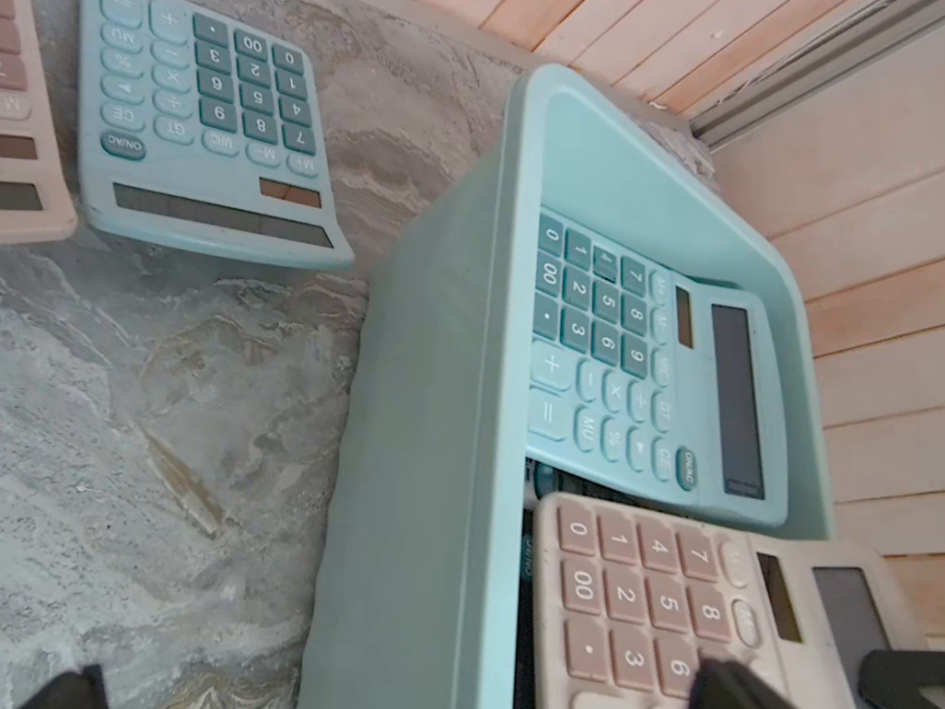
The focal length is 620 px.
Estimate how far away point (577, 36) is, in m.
0.536
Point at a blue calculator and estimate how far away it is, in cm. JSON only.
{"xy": [202, 145], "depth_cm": 28.1}
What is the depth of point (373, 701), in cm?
20.4
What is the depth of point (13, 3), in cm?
25.8
